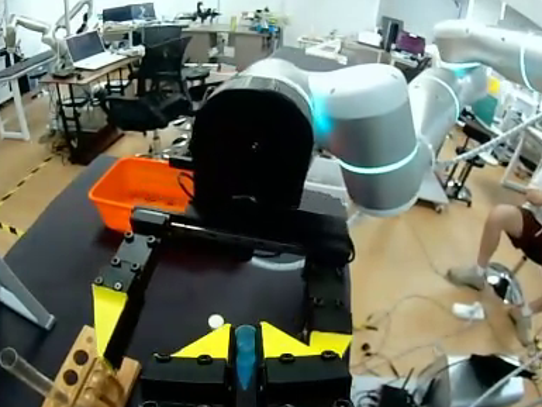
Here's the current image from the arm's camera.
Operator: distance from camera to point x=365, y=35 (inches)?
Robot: Estimated at 156.6 inches.
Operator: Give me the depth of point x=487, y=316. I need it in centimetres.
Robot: It's about 137.5 centimetres away.
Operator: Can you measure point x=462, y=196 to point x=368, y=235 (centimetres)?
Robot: approx 125.9 centimetres
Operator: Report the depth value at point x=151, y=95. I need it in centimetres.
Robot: 164.0 centimetres, roughly.
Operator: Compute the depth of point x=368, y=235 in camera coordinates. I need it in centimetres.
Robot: About 179.6 centimetres from the camera.
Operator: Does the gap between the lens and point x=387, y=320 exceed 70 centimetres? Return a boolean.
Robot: true
